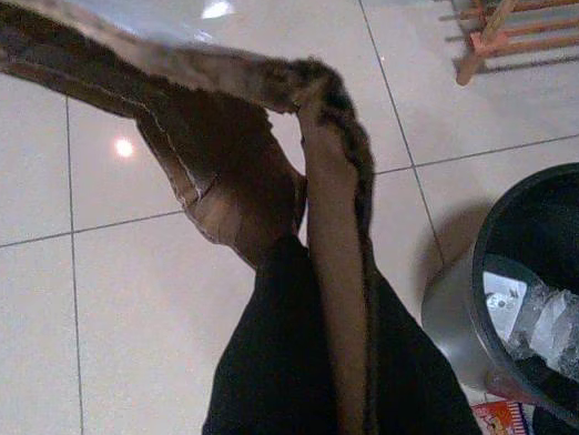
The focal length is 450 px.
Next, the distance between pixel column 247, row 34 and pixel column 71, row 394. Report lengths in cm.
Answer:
roughly 63.9 centimeters
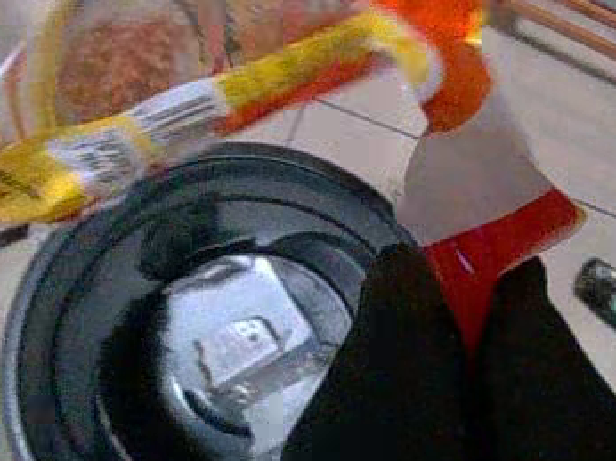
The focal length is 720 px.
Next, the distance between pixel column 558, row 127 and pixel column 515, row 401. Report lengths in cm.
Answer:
roughly 68.0 centimeters
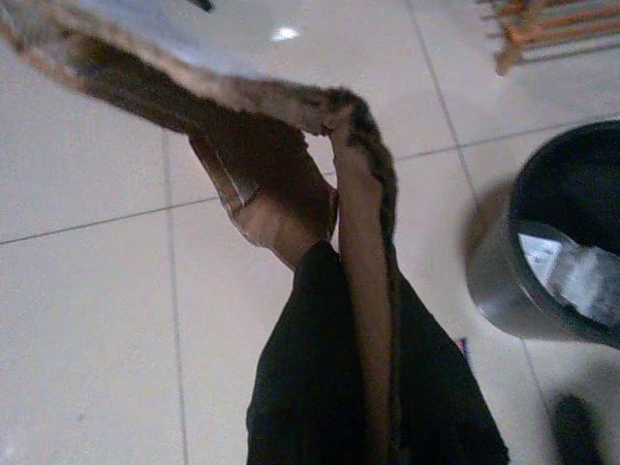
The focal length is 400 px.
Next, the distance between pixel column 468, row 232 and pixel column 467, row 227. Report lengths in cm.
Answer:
roughly 1.0 centimeters
